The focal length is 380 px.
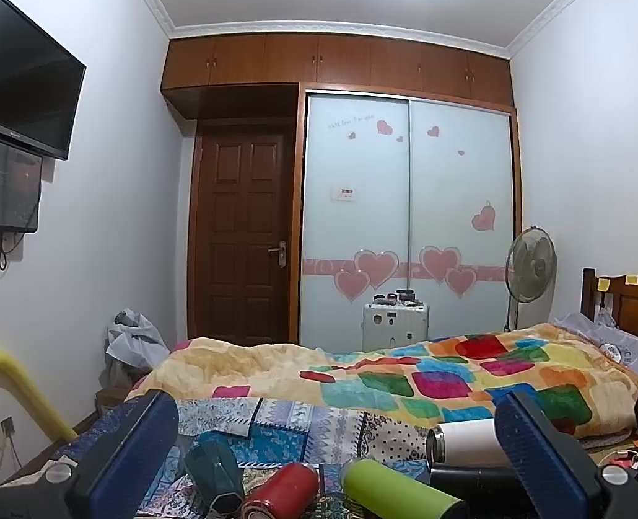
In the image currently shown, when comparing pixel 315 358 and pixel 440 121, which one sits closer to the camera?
pixel 315 358

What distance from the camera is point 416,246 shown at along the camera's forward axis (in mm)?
2426

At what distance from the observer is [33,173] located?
3.587 ft

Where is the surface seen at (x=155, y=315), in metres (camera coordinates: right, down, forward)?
(-1.173, 0.387, 2.525)

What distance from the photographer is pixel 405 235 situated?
2429mm

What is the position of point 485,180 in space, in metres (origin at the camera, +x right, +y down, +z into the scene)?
(1.146, -0.559, 2.424)

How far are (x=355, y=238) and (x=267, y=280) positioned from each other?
93.1 cm

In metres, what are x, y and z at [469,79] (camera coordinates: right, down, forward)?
(1.072, -1.333, 2.405)

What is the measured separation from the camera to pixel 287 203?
3039 millimetres

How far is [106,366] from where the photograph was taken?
1.760 meters

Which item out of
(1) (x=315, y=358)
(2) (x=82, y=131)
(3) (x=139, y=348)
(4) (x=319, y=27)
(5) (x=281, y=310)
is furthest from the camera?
(5) (x=281, y=310)

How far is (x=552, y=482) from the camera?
0.220 feet

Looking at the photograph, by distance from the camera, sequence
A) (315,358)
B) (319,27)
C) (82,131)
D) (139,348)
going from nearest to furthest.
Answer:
(315,358)
(82,131)
(139,348)
(319,27)

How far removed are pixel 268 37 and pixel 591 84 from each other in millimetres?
2111

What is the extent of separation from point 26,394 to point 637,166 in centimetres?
272.3

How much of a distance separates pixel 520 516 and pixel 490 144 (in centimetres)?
255.4

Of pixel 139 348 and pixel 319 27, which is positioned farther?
pixel 319 27

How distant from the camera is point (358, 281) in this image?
2431 mm

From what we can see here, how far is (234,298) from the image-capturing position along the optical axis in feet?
9.965

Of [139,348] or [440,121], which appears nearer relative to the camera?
[139,348]

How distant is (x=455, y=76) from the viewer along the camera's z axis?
2402 mm

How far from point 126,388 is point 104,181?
3.620ft

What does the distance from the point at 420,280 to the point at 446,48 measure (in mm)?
1736
